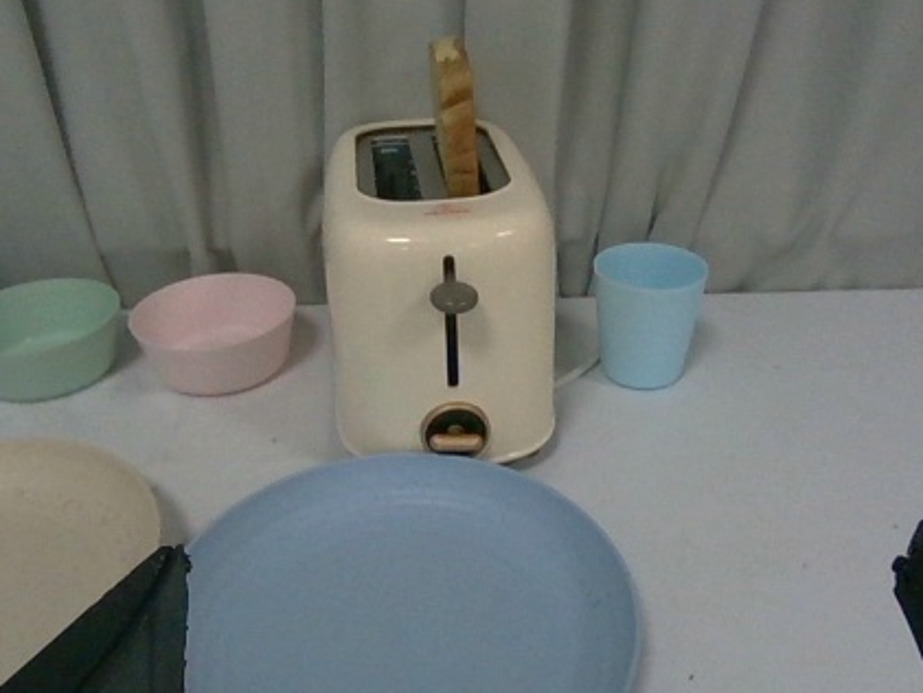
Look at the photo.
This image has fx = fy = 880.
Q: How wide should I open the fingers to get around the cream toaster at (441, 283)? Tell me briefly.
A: 0.127 m or so.
